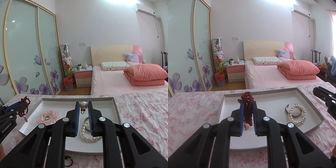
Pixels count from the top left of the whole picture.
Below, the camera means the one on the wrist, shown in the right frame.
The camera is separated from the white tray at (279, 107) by 0.272 m.
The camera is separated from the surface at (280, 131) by 0.066 m.
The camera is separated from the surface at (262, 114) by 0.087 m.
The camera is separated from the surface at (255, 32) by 1.802 m.
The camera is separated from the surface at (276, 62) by 1.746 m.
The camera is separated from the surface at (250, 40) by 1.893 m.
